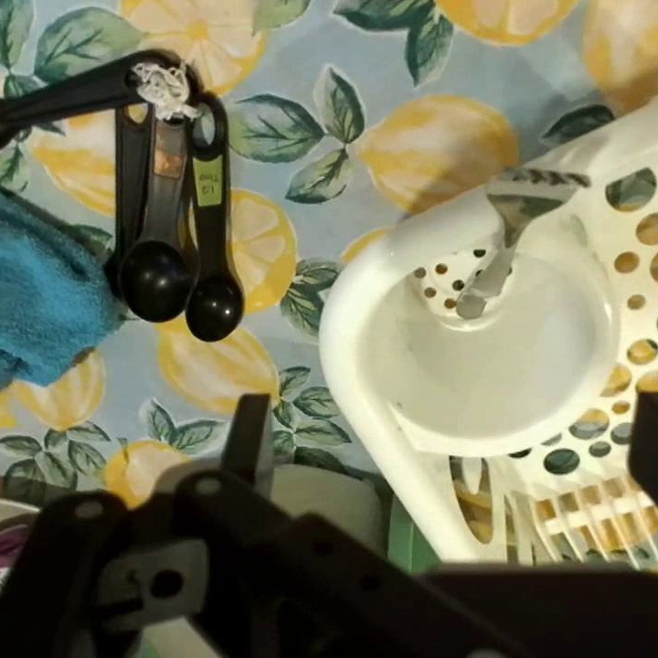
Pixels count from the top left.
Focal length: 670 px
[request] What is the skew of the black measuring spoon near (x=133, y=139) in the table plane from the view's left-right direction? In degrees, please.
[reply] 80°
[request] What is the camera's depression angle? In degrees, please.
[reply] 62°
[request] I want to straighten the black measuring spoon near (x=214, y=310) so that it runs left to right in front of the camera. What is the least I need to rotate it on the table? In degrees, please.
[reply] 87°
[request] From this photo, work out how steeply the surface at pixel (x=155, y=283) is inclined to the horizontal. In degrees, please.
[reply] 8°
